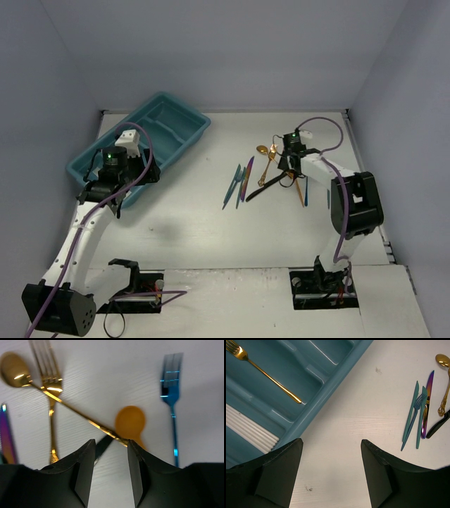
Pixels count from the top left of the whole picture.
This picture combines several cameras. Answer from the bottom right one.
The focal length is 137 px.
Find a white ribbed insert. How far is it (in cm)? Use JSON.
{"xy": [250, 431], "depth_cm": 28.8}
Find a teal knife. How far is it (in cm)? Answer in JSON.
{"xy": [410, 411], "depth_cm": 38.7}
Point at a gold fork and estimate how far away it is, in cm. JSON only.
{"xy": [264, 373], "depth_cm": 29.6}
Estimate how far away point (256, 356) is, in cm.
29.4
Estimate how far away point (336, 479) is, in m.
0.33
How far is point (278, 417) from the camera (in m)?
0.26
